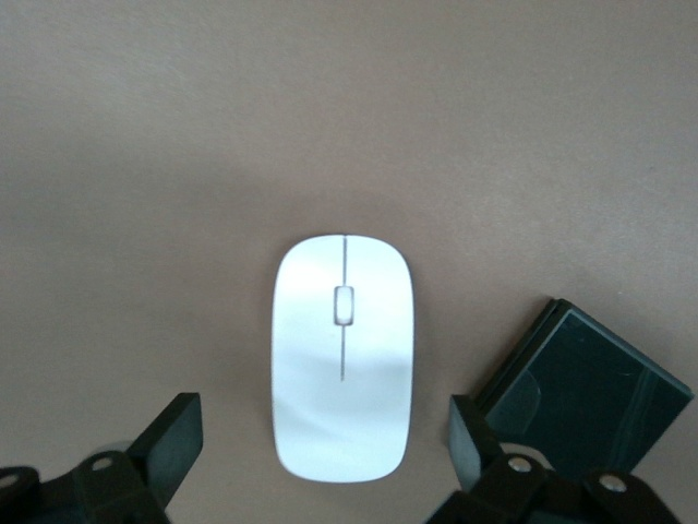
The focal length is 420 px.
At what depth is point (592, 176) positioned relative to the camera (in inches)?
7.00

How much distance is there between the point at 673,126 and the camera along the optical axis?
17.5 centimetres

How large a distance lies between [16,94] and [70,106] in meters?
0.022

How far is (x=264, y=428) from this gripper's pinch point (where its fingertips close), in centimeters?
4.2

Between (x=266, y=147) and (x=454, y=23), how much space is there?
3.59 inches

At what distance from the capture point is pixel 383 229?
0.590 feet

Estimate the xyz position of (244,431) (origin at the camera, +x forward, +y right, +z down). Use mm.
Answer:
(191, -49, 75)

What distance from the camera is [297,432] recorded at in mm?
167

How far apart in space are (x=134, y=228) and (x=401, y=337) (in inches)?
4.77

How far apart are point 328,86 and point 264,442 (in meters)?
0.158

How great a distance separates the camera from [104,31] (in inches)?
6.65

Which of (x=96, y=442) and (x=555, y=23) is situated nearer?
(x=555, y=23)

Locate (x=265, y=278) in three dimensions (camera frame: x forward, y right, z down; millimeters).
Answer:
(183, -37, 5)

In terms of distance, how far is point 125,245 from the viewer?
0.180 metres

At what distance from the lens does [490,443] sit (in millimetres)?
122

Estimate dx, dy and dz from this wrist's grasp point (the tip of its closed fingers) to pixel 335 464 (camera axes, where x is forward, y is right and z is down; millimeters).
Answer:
(3, 4, 16)

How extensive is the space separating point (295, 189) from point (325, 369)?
0.246ft

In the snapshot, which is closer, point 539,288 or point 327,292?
point 327,292

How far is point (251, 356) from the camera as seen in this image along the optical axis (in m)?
0.187

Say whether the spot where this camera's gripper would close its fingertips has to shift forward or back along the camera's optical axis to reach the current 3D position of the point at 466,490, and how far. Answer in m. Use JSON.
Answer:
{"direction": "back", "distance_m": 0.032}

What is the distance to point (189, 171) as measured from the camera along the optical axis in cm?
17.6

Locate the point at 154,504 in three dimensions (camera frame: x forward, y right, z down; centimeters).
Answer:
(8.6, -4.1, 4.9)

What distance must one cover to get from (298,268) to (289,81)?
0.254 ft

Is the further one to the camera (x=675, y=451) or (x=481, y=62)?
(x=675, y=451)

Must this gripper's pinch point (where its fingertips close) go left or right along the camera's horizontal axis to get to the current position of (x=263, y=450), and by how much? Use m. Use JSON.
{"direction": "left", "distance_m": 0.030}
